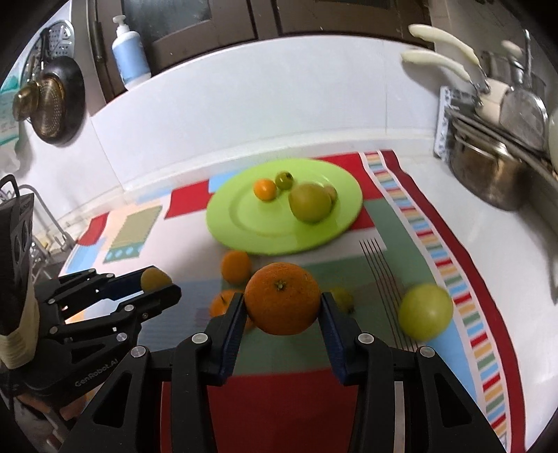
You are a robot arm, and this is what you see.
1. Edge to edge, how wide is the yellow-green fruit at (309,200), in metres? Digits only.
0.049
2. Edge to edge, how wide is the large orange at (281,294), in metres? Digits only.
0.038
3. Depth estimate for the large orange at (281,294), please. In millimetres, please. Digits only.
100
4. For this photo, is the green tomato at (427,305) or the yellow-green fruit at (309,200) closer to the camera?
green tomato
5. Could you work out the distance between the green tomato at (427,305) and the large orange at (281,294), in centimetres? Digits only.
11.4
